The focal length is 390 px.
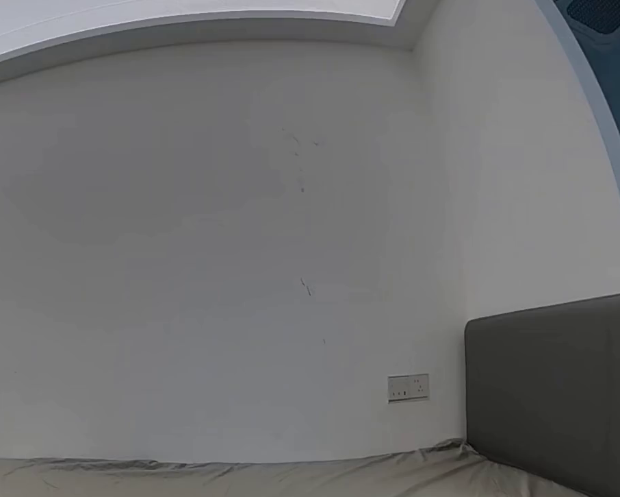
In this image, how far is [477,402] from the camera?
4.451 feet

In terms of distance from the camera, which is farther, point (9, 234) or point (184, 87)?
point (184, 87)

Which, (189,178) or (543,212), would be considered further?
(189,178)

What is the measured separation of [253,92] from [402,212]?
817 mm

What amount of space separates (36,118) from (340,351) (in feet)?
5.61

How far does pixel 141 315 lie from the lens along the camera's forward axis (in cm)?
133.2

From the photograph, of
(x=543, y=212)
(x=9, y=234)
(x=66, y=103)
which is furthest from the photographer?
(x=66, y=103)

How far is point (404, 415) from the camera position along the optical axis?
55.73 inches

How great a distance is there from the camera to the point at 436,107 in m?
1.78

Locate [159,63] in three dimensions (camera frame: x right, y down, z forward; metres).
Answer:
(-0.645, -0.912, 1.658)

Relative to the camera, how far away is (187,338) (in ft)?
4.40

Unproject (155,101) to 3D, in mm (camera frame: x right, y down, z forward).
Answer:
(-637, -683, 1594)

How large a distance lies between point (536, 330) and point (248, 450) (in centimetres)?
107.1

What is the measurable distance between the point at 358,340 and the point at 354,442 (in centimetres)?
39.0

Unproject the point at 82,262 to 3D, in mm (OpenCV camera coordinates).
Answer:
(-874, 19, 1345)

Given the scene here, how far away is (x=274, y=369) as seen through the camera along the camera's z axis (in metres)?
1.37

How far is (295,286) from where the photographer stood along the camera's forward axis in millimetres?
1468

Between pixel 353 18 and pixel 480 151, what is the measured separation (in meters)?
0.86

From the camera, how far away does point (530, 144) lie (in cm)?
119.2

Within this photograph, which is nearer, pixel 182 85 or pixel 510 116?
pixel 510 116

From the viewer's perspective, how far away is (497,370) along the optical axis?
125.7 cm

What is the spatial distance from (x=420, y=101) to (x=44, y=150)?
1.73 metres

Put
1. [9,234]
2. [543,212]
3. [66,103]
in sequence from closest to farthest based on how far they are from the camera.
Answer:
1. [543,212]
2. [9,234]
3. [66,103]
